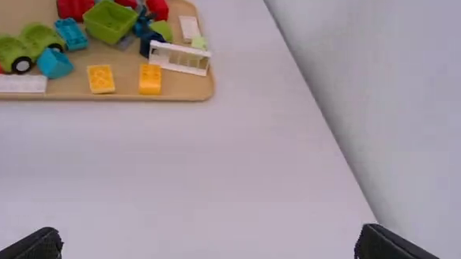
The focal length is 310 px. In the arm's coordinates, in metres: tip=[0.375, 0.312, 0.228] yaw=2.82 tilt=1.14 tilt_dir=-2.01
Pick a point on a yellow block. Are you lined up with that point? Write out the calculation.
Yellow block: at (101, 82)
Where the gripper would land if it went straight down: below the image
Error right in the image ≈ -0.102 m
Error up in the image ≈ 0.295 m
Image right, in the arm's axes = (cos(yaw), sin(yaw)) = (cos(2.82), sin(2.82)) = (-0.949, 0.316)
Image up, in the arm's axes = (-sin(yaw), cos(yaw)) = (-0.316, -0.949)
Move = error right × image right + error up × image up = -0.102 × (-0.949, 0.316) + 0.295 × (-0.316, -0.949) = (0.004, -0.312) m
New position = tip + move = (0.375, 0.312) + (0.004, -0.312) = (0.379, 0.000) m
Length of the move = √(0.004² + (-0.312)²) = 0.312 m
Lined up (within 0.02 m)? 0.312 ≥ 0.02, so no
